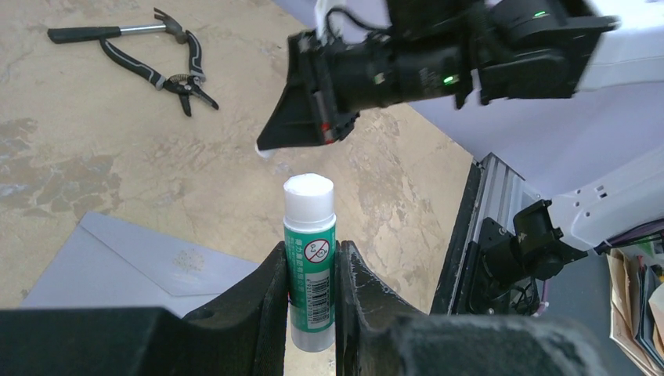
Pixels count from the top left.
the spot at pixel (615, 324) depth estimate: 23.7 inches.
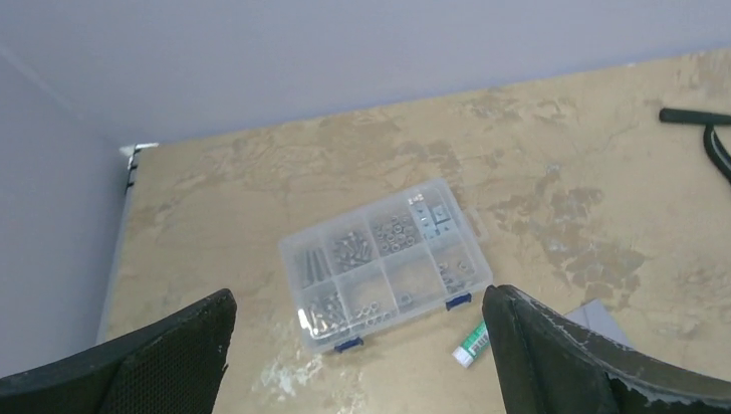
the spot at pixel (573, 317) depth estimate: 16.5 inches.
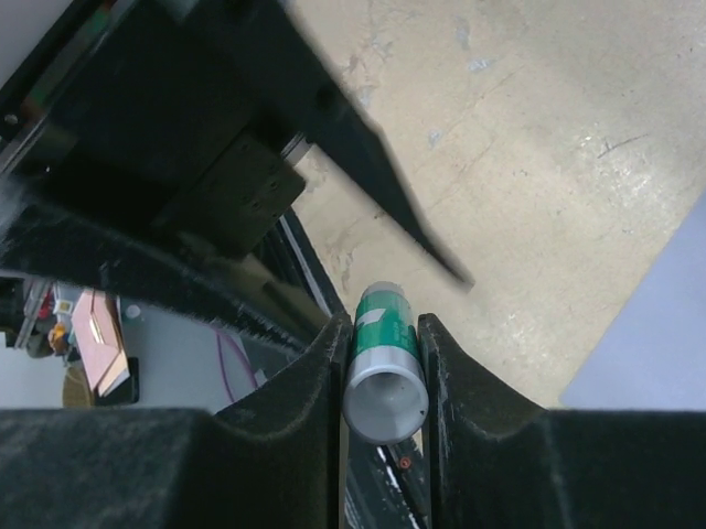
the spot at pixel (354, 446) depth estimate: 17.6 inches.
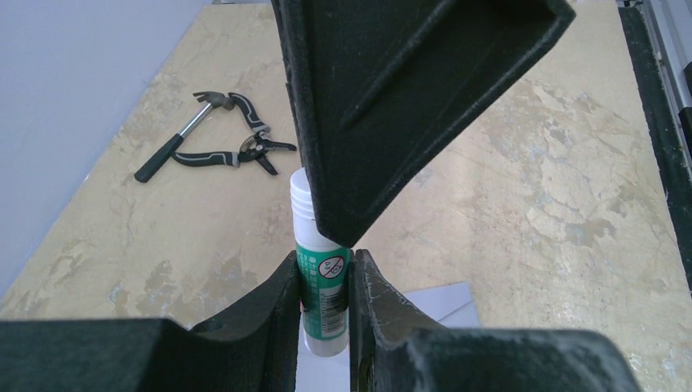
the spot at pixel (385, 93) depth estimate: 3.3 inches.
